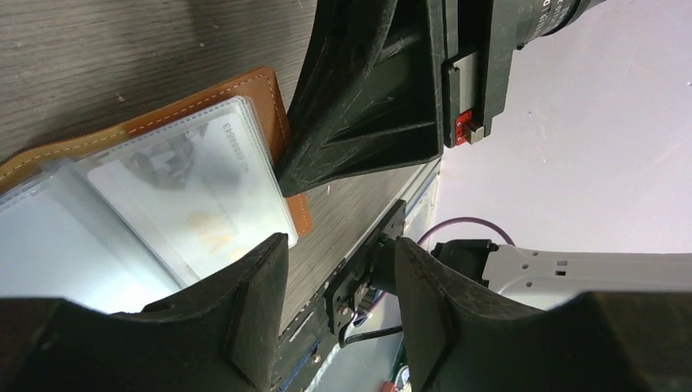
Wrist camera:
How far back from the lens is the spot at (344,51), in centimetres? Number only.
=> 12.5
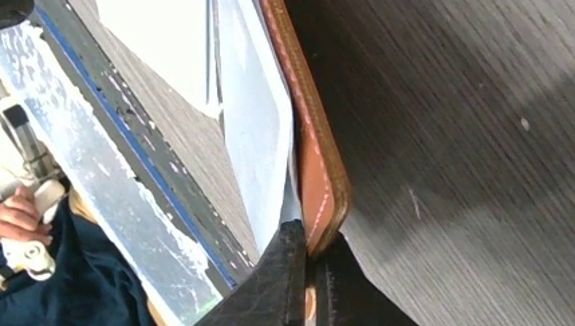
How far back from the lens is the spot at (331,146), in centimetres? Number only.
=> 11.4
